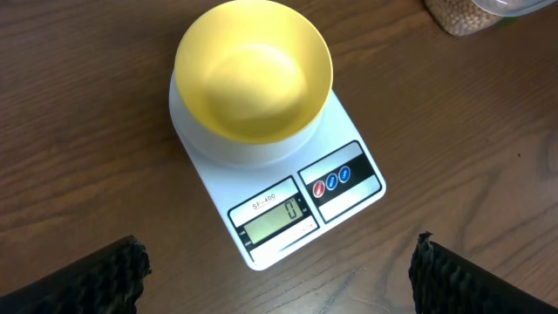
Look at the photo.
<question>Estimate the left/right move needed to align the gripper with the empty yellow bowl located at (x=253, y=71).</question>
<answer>25 millimetres to the left.</answer>
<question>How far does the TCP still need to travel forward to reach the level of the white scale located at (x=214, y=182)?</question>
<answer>About 145 millimetres.</answer>
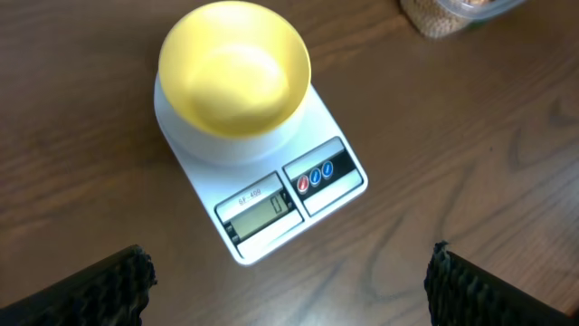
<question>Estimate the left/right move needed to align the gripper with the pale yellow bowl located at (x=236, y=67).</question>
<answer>52 millimetres to the left.</answer>
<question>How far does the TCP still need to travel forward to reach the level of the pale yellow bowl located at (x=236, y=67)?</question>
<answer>About 216 millimetres.</answer>
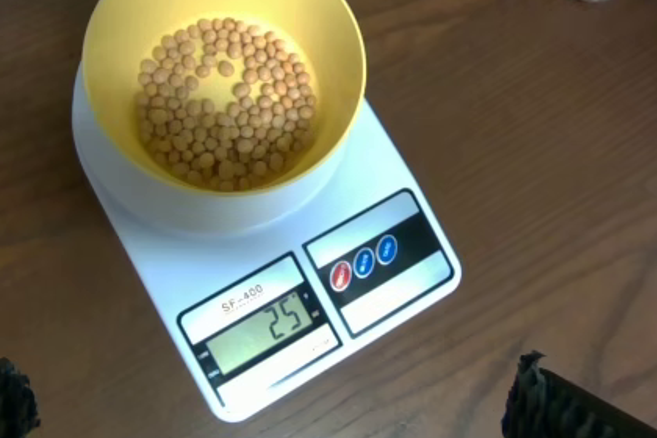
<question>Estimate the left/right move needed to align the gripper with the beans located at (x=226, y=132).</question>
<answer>22 millimetres to the left.</answer>
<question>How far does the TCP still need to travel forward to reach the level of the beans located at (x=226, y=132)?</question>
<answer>About 165 millimetres.</answer>
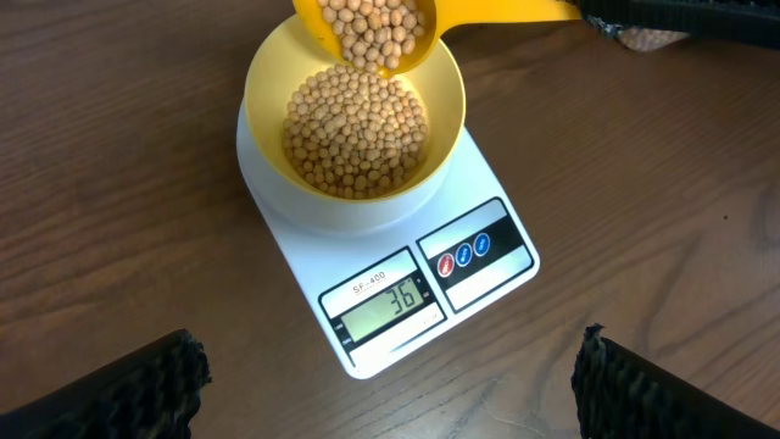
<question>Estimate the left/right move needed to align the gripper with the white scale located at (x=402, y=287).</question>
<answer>7 millimetres to the right.</answer>
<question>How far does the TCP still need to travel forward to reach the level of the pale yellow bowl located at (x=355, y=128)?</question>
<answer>About 177 millimetres.</answer>
